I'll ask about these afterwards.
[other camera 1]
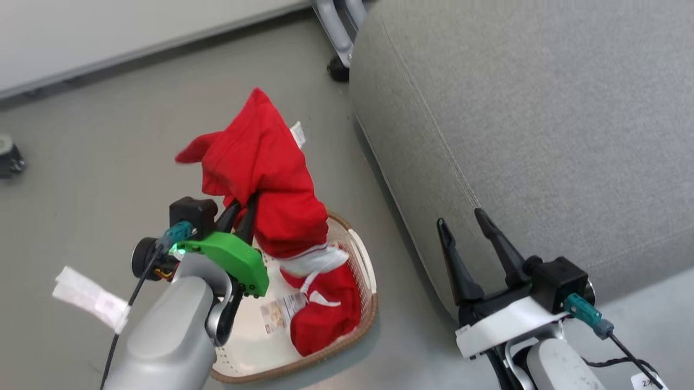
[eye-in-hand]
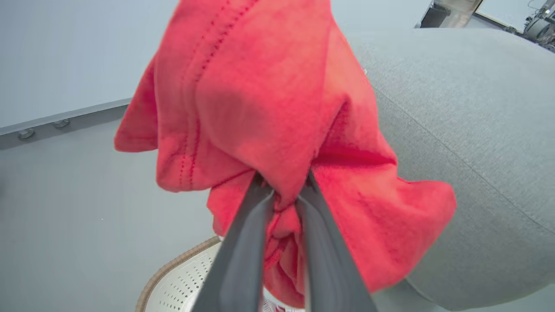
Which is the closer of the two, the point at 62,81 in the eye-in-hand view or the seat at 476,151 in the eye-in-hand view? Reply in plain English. Comparing the point at 62,81 in the eye-in-hand view with the seat at 476,151 in the eye-in-hand view, the nearer to the camera is the seat at 476,151 in the eye-in-hand view.
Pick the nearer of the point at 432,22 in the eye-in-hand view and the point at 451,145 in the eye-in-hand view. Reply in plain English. Of the point at 432,22 in the eye-in-hand view and the point at 451,145 in the eye-in-hand view, the one in front from the camera's view is the point at 451,145 in the eye-in-hand view.
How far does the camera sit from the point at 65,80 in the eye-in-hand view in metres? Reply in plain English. The distance from the camera to the point at 65,80 in the eye-in-hand view comes out to 0.486m.
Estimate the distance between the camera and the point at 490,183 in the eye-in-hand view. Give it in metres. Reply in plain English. The range from the camera to the point at 490,183 in the eye-in-hand view is 0.256m.
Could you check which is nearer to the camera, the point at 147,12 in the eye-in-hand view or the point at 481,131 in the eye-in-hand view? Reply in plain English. Between the point at 147,12 in the eye-in-hand view and the point at 481,131 in the eye-in-hand view, the one more in the foreground is the point at 481,131 in the eye-in-hand view.
